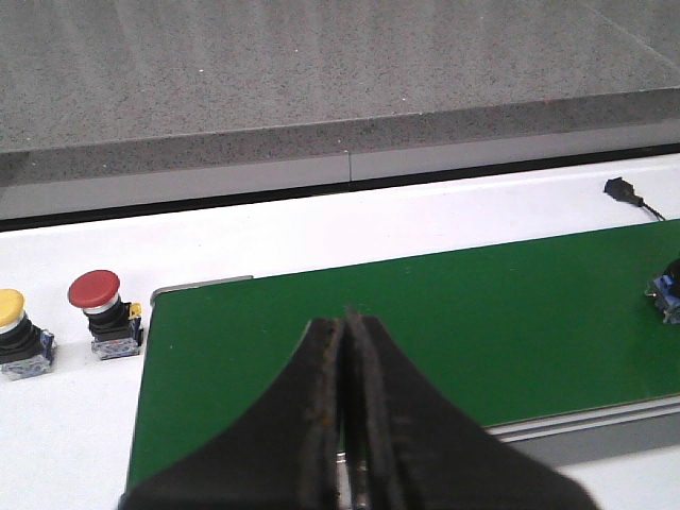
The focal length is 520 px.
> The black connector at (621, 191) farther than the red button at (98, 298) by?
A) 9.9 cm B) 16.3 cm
B) 16.3 cm
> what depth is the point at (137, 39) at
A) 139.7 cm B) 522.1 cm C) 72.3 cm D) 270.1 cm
C) 72.3 cm
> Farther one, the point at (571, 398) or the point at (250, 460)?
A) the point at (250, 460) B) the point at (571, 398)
B) the point at (571, 398)
